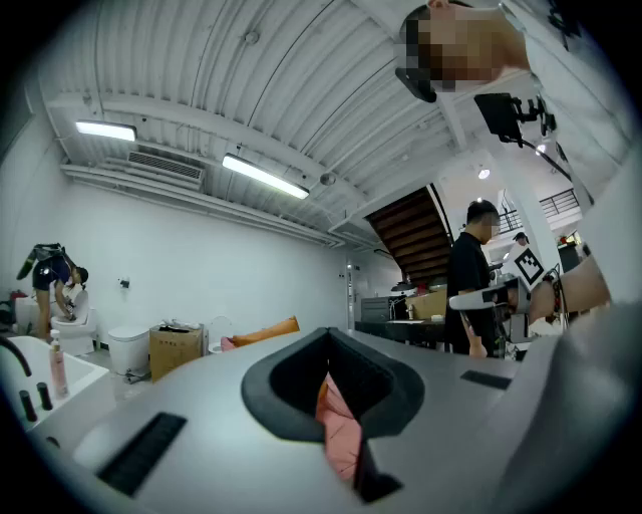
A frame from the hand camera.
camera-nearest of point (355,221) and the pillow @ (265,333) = pillow @ (265,333)
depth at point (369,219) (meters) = 2.94
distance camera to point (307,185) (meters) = 2.29
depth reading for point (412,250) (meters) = 2.98
